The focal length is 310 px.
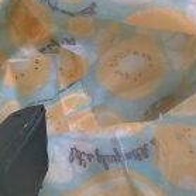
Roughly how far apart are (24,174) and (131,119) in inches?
4.59

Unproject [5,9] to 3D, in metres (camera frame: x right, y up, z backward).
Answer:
(-0.059, 0.056, -0.200)

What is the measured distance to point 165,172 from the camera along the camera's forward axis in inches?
4.36

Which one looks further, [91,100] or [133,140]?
[91,100]

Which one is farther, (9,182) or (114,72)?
(114,72)

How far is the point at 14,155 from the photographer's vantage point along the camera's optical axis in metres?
0.074

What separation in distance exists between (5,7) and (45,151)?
0.423 ft

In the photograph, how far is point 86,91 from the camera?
19.8 cm

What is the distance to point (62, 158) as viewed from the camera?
11.4 cm

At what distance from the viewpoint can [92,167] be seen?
0.371 ft

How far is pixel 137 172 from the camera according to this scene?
11.1 centimetres

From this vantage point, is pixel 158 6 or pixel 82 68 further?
pixel 82 68

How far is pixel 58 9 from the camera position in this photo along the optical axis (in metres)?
0.199

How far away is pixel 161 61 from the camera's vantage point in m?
0.187

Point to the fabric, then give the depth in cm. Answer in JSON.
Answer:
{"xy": [137, 78], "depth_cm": 19.0}

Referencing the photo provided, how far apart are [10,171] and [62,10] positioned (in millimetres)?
147

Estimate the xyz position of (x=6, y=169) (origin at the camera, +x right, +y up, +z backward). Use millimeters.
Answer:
(-20, -16, -69)
